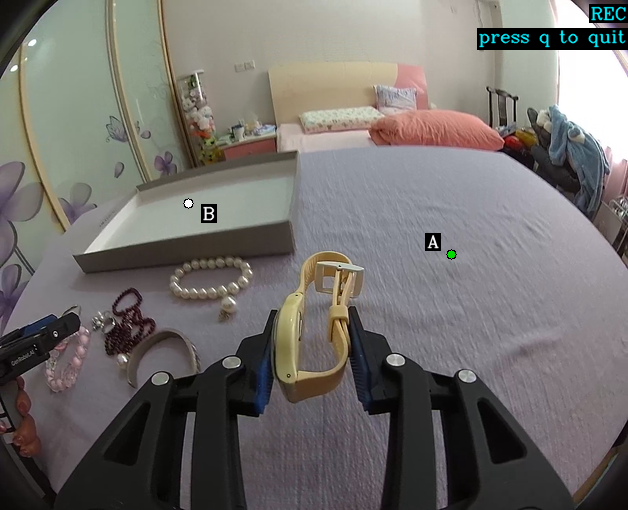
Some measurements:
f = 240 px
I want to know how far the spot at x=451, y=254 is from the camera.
The spot at x=451, y=254 sits about 20 cm away.
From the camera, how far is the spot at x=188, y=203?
That's 33 cm.
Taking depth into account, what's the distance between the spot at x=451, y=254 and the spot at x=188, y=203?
Best guess: 35 cm.
